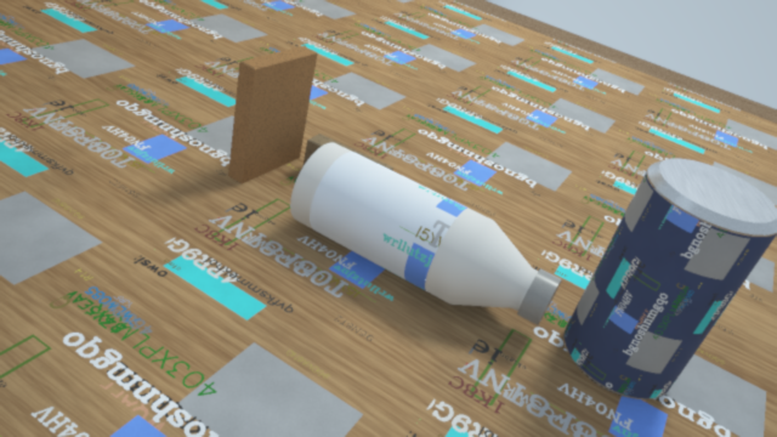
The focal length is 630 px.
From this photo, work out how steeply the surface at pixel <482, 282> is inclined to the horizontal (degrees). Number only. 77
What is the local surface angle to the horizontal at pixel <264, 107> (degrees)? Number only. 90
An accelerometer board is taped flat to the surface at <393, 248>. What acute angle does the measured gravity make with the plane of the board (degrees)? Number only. 5
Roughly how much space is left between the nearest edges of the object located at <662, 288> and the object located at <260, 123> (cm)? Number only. 23.3
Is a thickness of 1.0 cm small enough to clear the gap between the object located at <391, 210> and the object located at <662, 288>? yes
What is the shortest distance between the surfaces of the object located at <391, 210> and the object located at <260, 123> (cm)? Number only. 5.4
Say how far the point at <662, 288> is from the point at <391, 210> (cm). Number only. 15.0
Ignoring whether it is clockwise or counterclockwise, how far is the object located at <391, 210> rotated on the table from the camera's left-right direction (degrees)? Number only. 30
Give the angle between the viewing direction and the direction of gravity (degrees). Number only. 57
